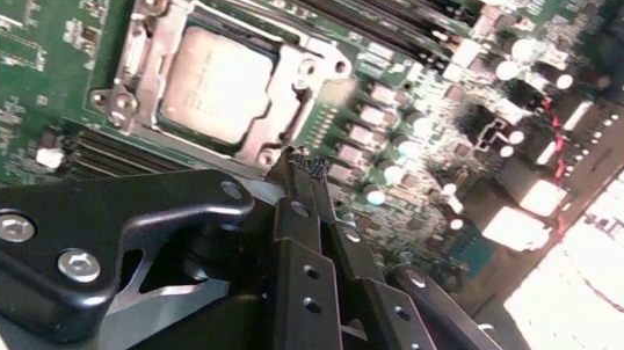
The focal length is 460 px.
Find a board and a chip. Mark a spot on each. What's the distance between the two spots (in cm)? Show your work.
Board: at (7, 26), depth: about 19.6 cm
Chip: at (219, 84), depth: about 19.8 cm
Offset across the image: about 9.5 cm
Depth offset = 19.8 - 19.6 = 0.2 cm
Distance = sqrt(offset across the image^2 + depth offset^2) = sqrt(9.5^2 + 0.2^2) = 9.5 cm
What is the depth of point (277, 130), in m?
0.21
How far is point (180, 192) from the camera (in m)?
0.10
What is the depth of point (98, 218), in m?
0.08
